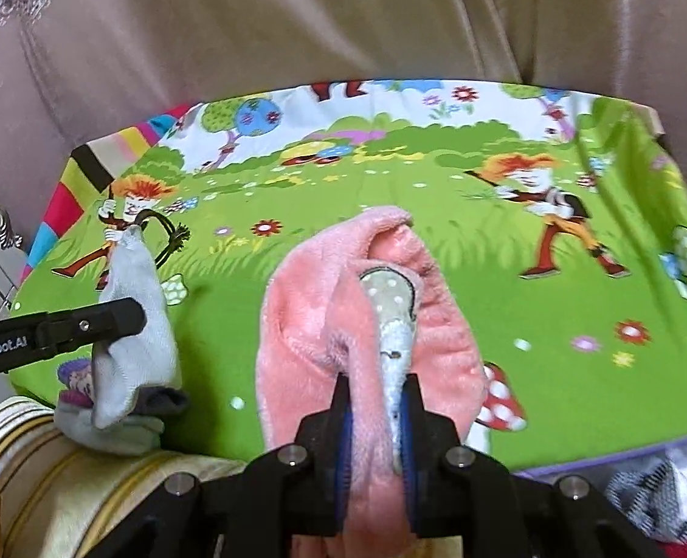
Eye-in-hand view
**Question:** Guess how far pixel x=590, y=348 is from the lens. Answer in cm.
**Answer:** 24.9 centimetres

**Question:** How far is pixel x=362, y=130 away from pixel x=315, y=515 (cm)?
**Answer:** 62.6 centimetres

**Question:** How far is pixel x=137, y=181 from where the picture was taken (cm)?
**Answer:** 58.1 centimetres

**Question:** How far is pixel x=315, y=515 from me, looking through this camera (cm)?
**Answer:** 6.4 centimetres

**Question:** Nearer to camera: pixel x=295, y=460, or pixel x=362, y=130?
**Answer:** Pixel x=295, y=460

